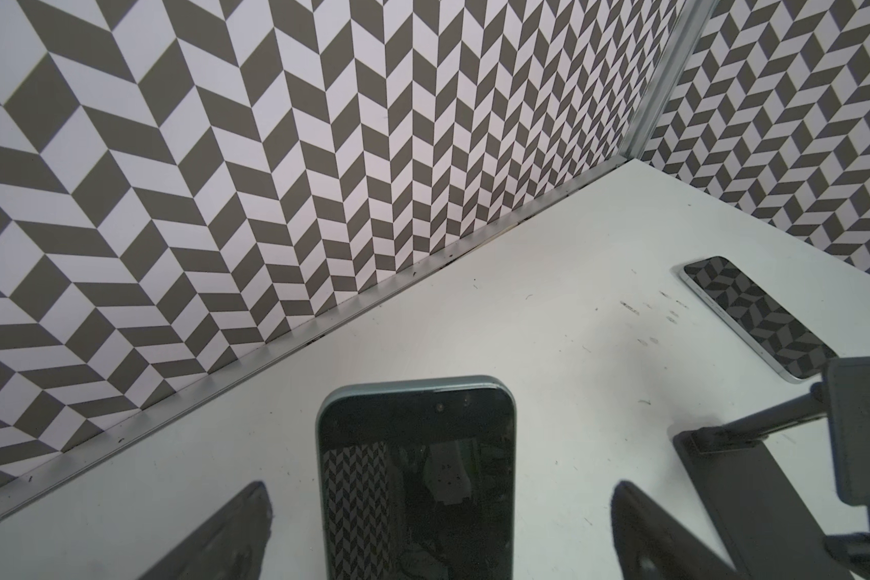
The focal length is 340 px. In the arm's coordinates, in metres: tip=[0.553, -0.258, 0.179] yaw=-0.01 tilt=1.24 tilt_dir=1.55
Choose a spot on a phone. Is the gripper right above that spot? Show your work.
Phone: at (416, 477)
Going straight down, the gripper lands at: (413, 575)
Offset right in the image ≈ -0.001 m
Offset up in the image ≈ 0.015 m
Image right, in the arm's axes = (cos(yaw), sin(yaw)) = (cos(-0.01), sin(-0.01)) = (1.000, -0.010)
Image up, in the arm's axes = (-sin(yaw), cos(yaw)) = (0.010, 1.000)
Move = offset right · image right + offset up · image up = -0.001 · (1.000, -0.010) + 0.015 · (0.010, 1.000) = (-0.001, 0.015) m
New position = tip + move = (0.553, -0.258) + (-0.001, 0.015) = (0.552, -0.243) m
Distance to move = √((-0.001)² + 0.015²) = 0.015 m
Lined up (within 0.02 m)? 0.015 < 0.02, so yes
